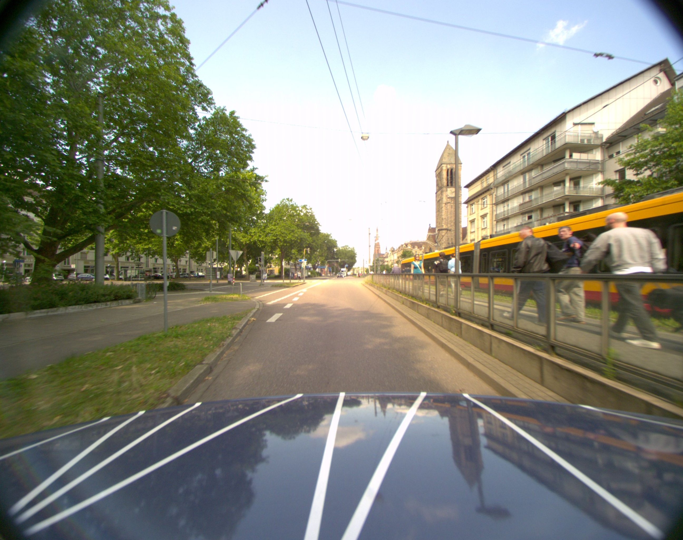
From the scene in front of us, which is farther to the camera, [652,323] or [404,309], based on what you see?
[404,309]

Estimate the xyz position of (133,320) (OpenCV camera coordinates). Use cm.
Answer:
(-667, 153, 765)

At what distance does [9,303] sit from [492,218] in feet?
157

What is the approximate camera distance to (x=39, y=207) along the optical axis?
800 inches

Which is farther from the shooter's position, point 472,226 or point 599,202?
point 472,226

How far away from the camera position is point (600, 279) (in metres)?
3.34

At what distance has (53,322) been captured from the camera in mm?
7164

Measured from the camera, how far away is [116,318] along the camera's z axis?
7.97 m

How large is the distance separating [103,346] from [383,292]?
41.6 feet

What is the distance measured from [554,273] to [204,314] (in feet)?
33.5

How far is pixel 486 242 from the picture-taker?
1426 centimetres

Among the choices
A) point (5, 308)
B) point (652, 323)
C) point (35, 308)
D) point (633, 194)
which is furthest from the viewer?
point (633, 194)

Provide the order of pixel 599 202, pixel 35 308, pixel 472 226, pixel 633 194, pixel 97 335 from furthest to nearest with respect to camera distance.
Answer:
pixel 472 226 > pixel 599 202 > pixel 633 194 > pixel 35 308 > pixel 97 335

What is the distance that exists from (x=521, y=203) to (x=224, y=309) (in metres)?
38.2

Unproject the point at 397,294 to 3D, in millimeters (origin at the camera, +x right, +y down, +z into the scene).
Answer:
(2583, 1019, 11334)

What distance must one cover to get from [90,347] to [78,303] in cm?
544

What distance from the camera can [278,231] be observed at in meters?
49.0

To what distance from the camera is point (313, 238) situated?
53833 millimetres

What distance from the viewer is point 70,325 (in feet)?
22.4

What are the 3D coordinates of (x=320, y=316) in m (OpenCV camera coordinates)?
(-0.83, 1.63, 8.92)

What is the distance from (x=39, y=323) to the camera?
280 inches

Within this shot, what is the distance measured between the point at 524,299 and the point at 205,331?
24.0 ft

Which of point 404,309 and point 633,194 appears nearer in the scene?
point 404,309
